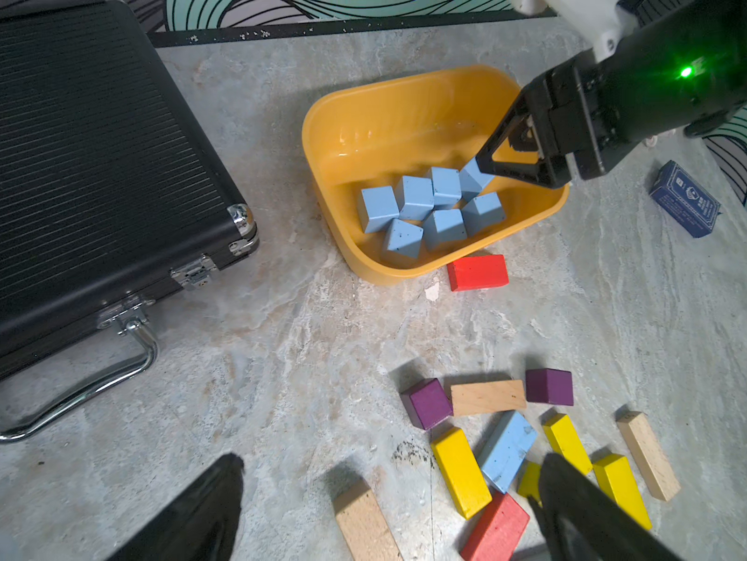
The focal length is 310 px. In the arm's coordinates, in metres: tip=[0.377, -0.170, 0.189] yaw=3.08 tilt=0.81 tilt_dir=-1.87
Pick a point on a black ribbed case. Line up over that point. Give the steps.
Black ribbed case: at (69, 145)
Going straight down, the gripper lands at: (339, 420)
Gap right in the picture ≈ -0.189 m
Gap up in the picture ≈ 0.165 m
Picture right, in the arm's axes = (cos(yaw), sin(yaw)) = (cos(3.08), sin(3.08)) = (-0.998, 0.062)
Picture up, in the arm's axes = (-sin(yaw), cos(yaw)) = (-0.062, -0.998)
Move = gap right * picture right + gap up * picture up = -0.189 * (-0.998, 0.062) + 0.165 * (-0.062, -0.998) = (0.178, -0.176) m
Target = tip + move = (0.377, -0.170) + (0.178, -0.176) = (0.555, -0.346) m
Length of the move = sqrt(0.178^2 + (-0.176)^2) = 0.250 m
Already lined up (within 0.02 m)? 0.250 >= 0.02, so no
